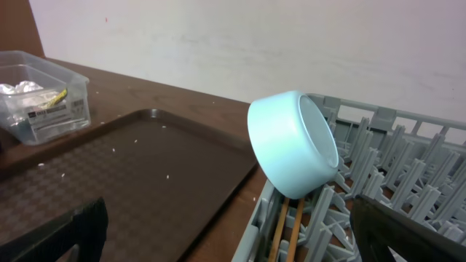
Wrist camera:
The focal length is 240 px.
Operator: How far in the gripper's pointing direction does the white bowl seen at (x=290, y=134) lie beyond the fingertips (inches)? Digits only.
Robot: 5
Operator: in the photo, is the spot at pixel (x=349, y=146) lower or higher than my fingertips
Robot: higher
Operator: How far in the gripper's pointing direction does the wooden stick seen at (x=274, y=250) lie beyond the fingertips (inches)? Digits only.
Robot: 4
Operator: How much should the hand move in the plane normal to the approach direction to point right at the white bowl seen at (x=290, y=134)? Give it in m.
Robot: 0.05 right / 0.02 down
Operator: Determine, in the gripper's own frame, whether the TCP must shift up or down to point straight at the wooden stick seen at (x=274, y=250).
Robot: down
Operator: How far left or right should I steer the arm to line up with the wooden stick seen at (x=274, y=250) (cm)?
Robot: 5 right
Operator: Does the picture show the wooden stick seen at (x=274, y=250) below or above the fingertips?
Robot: below
